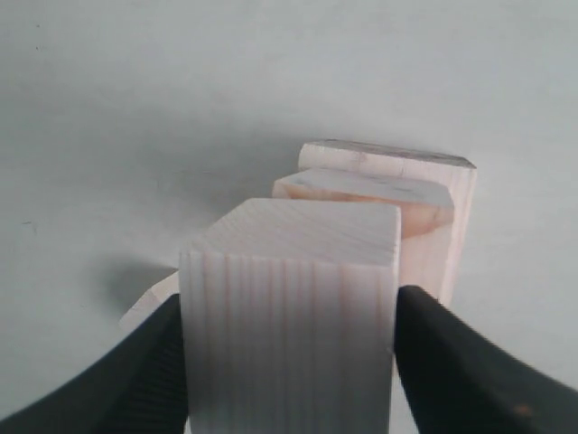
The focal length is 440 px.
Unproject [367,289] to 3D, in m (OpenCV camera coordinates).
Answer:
(0.016, 0.018, 0.091)

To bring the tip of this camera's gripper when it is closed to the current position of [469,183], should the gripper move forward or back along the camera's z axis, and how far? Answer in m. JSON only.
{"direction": "forward", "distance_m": 0.076}

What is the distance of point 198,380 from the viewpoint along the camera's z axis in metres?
0.101

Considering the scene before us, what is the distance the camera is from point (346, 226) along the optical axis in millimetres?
116

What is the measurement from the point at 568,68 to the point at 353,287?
22.7 centimetres

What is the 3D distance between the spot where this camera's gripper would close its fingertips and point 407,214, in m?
0.053

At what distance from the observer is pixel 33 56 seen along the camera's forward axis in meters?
0.345

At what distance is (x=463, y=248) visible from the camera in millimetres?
276

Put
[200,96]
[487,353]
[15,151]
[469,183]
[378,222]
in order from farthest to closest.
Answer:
[15,151]
[200,96]
[469,183]
[378,222]
[487,353]

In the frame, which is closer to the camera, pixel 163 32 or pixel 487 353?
pixel 487 353

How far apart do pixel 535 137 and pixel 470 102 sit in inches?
1.59

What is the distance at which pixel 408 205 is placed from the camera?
0.145 m

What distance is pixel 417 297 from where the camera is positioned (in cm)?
10.8

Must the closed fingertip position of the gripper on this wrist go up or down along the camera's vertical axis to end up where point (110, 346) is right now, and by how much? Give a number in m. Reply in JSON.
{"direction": "down", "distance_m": 0.086}

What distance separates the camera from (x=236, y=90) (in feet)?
0.994

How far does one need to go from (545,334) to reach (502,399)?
242 mm

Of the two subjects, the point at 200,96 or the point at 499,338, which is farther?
the point at 200,96

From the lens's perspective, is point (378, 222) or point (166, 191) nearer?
point (378, 222)

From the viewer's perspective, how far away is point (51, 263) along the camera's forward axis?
0.371 metres

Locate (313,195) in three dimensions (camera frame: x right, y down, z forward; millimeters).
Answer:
(9, -1, 153)

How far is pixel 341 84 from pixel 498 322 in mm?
176

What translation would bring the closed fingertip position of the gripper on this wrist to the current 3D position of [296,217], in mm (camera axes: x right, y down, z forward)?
(1, -29, 3)

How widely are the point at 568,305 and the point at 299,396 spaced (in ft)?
0.766

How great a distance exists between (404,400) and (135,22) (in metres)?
0.321

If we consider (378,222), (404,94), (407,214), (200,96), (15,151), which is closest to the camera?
(378,222)

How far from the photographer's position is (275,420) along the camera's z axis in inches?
3.91

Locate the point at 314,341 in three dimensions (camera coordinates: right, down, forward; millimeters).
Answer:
(6, 30, 94)
